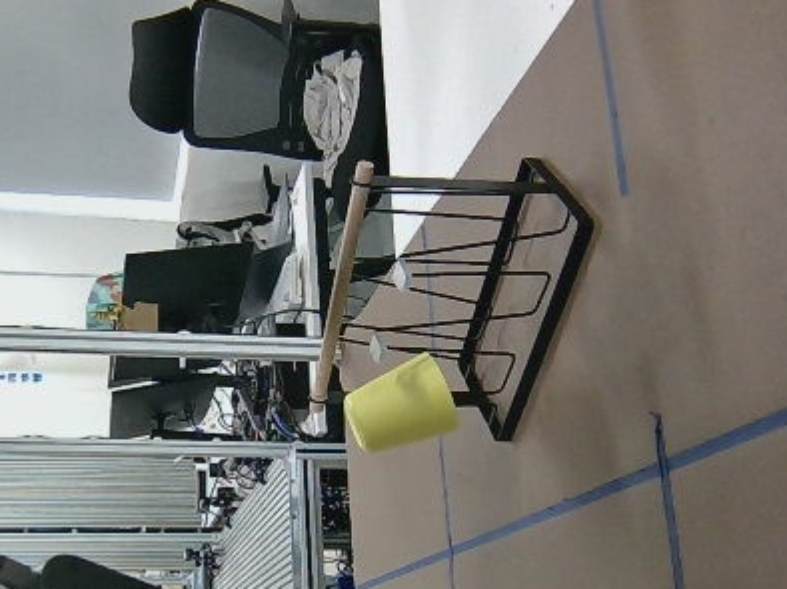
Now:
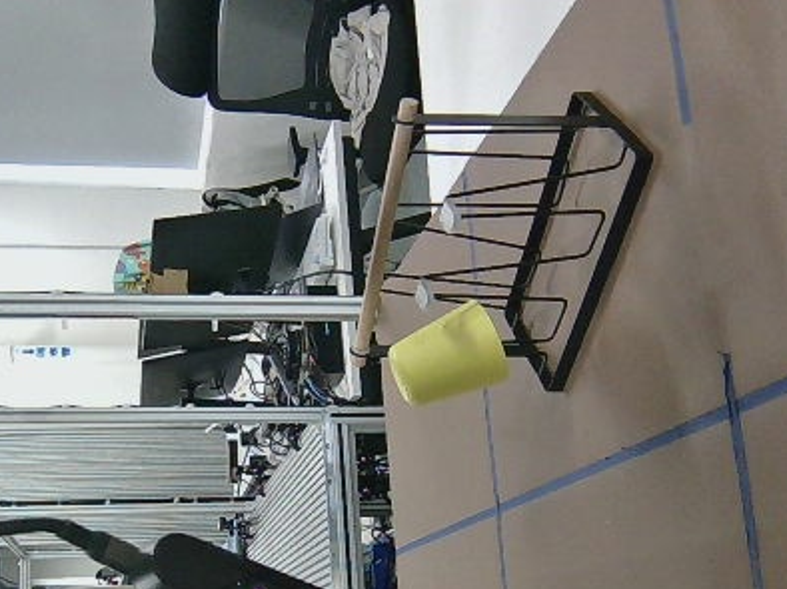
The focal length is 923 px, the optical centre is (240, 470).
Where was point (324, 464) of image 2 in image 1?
[289, 498]
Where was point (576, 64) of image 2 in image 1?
[526, 131]
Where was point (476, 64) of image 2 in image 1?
[438, 120]
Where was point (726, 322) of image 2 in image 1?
[657, 384]
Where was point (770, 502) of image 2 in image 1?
[695, 557]
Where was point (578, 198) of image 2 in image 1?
[526, 260]
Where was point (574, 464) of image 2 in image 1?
[521, 511]
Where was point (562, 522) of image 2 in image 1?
[509, 567]
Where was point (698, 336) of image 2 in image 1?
[633, 396]
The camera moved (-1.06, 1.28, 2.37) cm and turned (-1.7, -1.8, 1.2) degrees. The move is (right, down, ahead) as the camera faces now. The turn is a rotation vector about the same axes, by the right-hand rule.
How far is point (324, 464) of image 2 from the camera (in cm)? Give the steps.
In image 1: (289, 498)
Lens distortion: small
Corrected for the turn = (289, 498) rotated by (1.7, 1.8, -1.2) degrees = (318, 469)
Parallax in x = 318 − 324 = -6 px, too small to triangulate
Estimated depth ≈ 204.8 cm
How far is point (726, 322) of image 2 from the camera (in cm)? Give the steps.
In image 1: (657, 384)
Lens distortion: small
Corrected for the turn = (657, 384) rotated by (1.7, 1.8, -1.2) degrees = (692, 346)
Parallax in x = 692 − 726 = -34 px
Pixels from centre = 692 − 240 = 452 px
Depth = (focal length × move right − pixels from centre × move ahead) / parallax = (923 × (-1.06) − 452 × 2.37) / (-34) = (-978.38 − 1071.24) / (-34) = -2049.62 / (-34) = 60.3 cm
